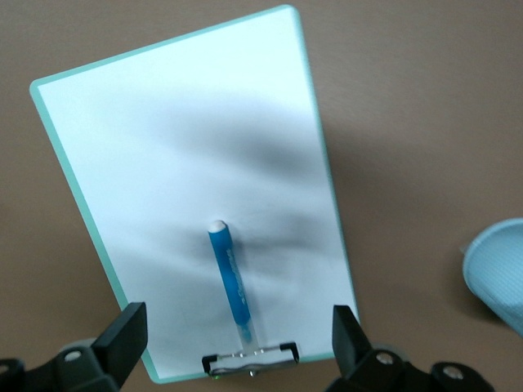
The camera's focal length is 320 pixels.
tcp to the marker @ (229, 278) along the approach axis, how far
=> 11 centimeters
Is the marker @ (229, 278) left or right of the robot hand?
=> Left
